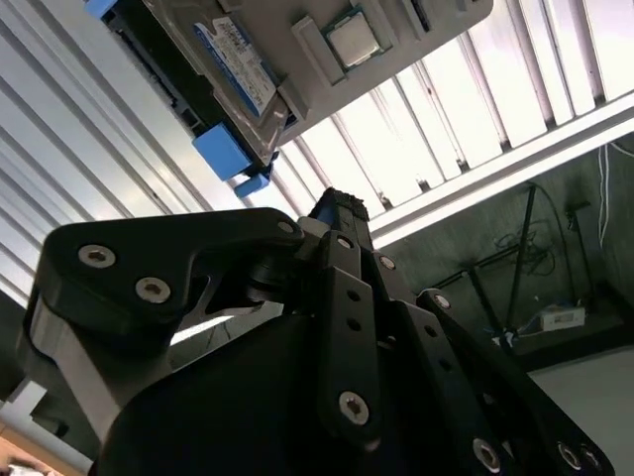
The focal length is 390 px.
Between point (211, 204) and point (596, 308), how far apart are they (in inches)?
65.37

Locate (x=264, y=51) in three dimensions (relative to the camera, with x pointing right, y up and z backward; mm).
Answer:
(-40, 148, -313)

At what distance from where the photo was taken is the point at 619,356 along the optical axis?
1544mm

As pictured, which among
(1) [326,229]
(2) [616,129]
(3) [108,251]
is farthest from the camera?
(2) [616,129]

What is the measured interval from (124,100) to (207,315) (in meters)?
0.325

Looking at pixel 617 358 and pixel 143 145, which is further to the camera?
pixel 617 358

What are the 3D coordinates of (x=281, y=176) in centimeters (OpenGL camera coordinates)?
(-3.2, 5.8, -38.3)

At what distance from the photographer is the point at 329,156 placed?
0.369 m

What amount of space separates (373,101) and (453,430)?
12.37 inches

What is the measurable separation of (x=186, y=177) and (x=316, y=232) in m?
0.292

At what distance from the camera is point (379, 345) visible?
0.094 m

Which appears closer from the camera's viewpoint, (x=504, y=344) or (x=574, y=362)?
(x=504, y=344)

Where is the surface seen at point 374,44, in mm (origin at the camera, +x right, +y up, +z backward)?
(46, 147, -299)

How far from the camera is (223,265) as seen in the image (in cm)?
9.8

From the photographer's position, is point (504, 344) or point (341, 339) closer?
point (341, 339)

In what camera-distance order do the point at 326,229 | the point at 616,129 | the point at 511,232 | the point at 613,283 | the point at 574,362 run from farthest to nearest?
the point at 574,362 > the point at 613,283 > the point at 511,232 > the point at 616,129 > the point at 326,229

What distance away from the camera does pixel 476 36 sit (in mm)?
310

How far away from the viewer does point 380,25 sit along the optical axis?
0.294 meters

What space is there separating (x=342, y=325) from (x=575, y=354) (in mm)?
1968

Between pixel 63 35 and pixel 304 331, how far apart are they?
369 mm

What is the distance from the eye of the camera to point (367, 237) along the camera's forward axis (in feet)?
0.463

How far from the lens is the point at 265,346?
0.077 metres

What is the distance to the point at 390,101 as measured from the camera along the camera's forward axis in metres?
0.341
